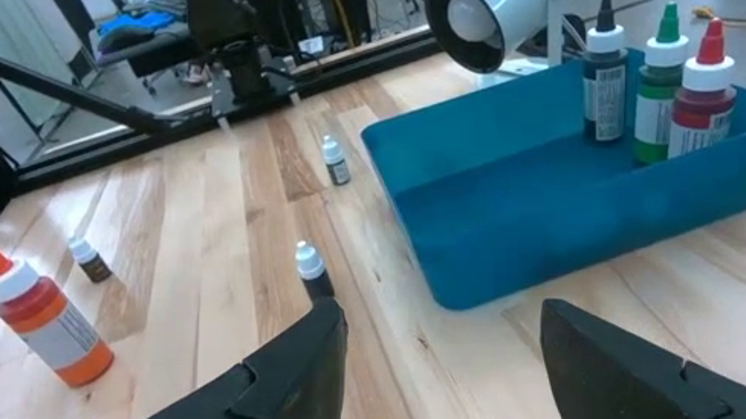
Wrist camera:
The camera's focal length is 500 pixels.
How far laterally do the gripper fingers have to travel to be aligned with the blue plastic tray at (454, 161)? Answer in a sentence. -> Measured sideways from the fingers, the position of the blue plastic tray is 4.1 centimeters to the right.
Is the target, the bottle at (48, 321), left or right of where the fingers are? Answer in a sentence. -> To center on the bottle at (48, 321), the arm must translate left.
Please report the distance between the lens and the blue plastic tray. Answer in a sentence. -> The blue plastic tray lies at roughly 45.6 centimeters from the camera.
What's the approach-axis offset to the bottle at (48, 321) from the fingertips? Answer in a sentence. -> The axial distance from the jaws to the bottle at (48, 321) is 17.9 centimeters.
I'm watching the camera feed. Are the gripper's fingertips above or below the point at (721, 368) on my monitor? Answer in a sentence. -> The gripper's fingertips appear above the point at (721, 368) in the image.
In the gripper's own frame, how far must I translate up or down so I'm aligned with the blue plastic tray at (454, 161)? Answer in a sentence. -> In the gripper's own frame, the vertical correction needed to align with the blue plastic tray at (454, 161) is 4.3 centimeters down.
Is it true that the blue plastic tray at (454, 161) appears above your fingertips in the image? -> Yes.
